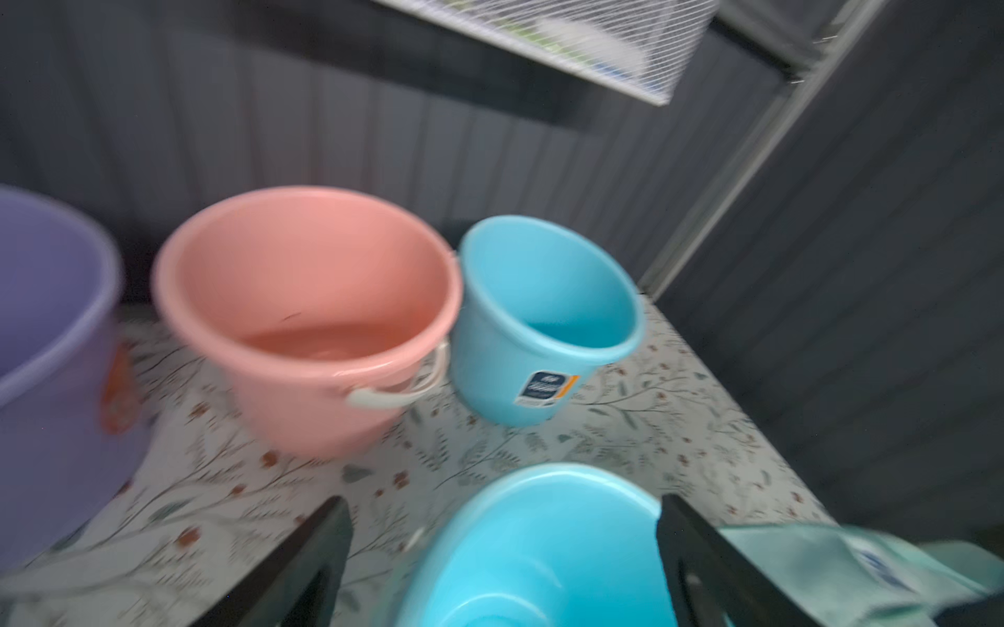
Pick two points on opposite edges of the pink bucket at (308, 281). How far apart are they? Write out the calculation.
Real span: about 21.8 cm
Opposite edges: (237, 196), (404, 406)
Apparent span = sqrt((404 - 237)^2 + (406 - 196)^2) = 268 px
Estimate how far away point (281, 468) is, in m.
0.340
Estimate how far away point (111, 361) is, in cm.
23.9
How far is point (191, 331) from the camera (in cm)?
21.2
